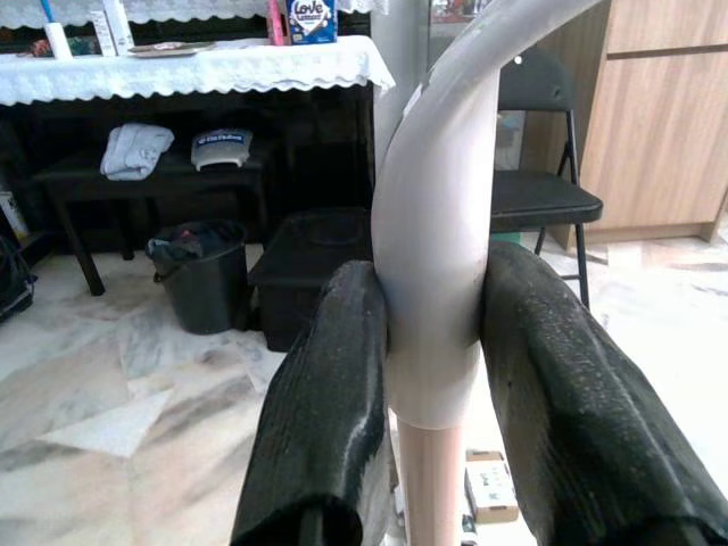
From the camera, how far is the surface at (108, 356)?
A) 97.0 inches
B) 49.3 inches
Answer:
B
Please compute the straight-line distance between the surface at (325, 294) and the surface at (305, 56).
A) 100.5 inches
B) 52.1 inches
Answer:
B
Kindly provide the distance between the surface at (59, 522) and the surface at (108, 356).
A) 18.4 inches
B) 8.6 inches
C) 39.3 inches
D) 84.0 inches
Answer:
A
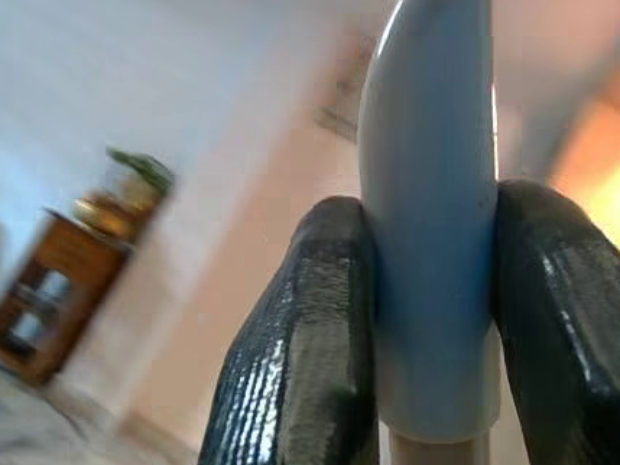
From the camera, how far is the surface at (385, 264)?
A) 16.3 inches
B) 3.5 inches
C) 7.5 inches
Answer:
B
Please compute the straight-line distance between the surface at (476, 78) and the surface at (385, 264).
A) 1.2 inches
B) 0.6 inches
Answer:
A
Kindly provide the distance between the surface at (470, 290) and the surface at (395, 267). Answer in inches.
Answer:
0.5 inches
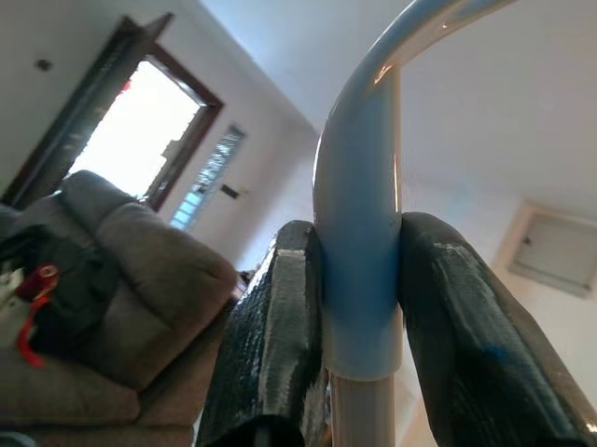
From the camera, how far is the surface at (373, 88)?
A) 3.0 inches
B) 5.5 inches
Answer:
A
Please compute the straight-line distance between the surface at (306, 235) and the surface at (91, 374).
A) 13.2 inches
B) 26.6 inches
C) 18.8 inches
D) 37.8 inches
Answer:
D
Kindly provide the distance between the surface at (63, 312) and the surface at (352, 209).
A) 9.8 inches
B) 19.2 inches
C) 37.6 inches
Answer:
C
